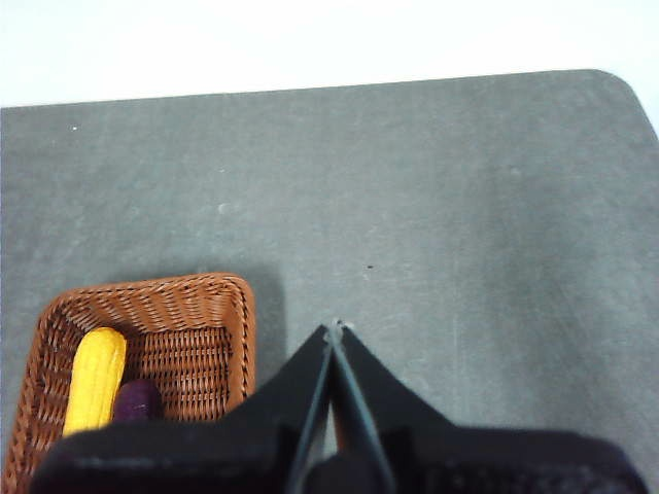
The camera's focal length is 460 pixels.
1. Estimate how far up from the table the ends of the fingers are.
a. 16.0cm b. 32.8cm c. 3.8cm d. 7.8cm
b
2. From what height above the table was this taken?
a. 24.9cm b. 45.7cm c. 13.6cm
b
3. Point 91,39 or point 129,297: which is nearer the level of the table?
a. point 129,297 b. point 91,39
a
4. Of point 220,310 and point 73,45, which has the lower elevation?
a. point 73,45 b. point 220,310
b
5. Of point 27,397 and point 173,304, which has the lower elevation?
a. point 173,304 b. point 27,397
a
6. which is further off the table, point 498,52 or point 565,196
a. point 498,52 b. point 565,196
a
